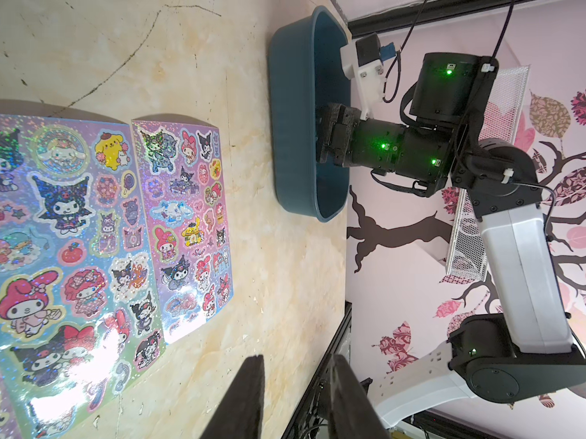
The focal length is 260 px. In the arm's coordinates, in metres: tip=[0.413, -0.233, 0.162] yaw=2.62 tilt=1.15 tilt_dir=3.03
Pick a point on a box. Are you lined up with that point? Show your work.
Box: at (292, 122)
Going straight down, the gripper lands at: (84, 304)
Error right in the image ≈ 0.200 m
Error up in the image ≈ 0.142 m
Image right, in the arm's axes = (cos(yaw), sin(yaw)) = (cos(2.62), sin(2.62)) = (-0.867, 0.498)
Image up, in the arm's axes = (-sin(yaw), cos(yaw)) = (-0.498, -0.867)
Move = error right · image right + error up · image up = 0.200 · (-0.867, 0.498) + 0.142 · (-0.498, -0.867) = (-0.244, -0.024) m
Target = tip + move = (0.413, -0.233) + (-0.244, -0.024) = (0.169, -0.257) m
Distance to move = √((-0.244)² + (-0.024)²) = 0.245 m
Lined up (within 0.02 m)? 0.245 ≥ 0.02, so no
